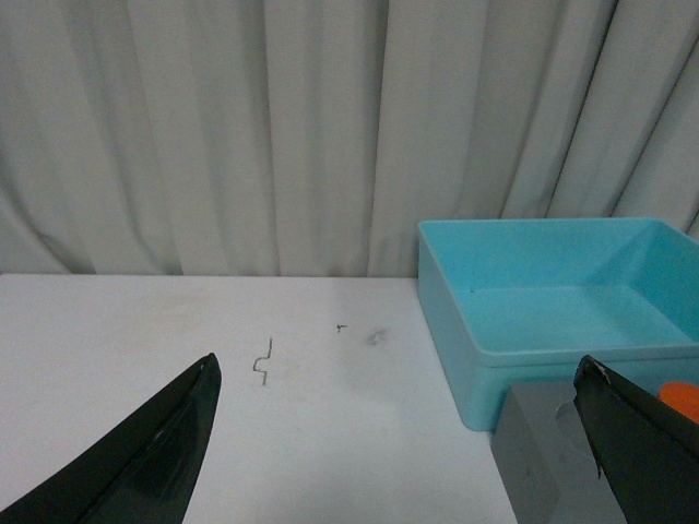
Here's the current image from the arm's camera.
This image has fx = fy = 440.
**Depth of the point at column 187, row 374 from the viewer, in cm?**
8.9 cm

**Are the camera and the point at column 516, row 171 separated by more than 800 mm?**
nope

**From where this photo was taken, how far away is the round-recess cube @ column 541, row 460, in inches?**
11.1 in

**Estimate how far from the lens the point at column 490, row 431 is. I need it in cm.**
39.2 cm

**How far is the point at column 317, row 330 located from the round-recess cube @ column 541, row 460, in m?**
0.287 m

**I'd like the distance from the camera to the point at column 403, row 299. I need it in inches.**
22.2 in

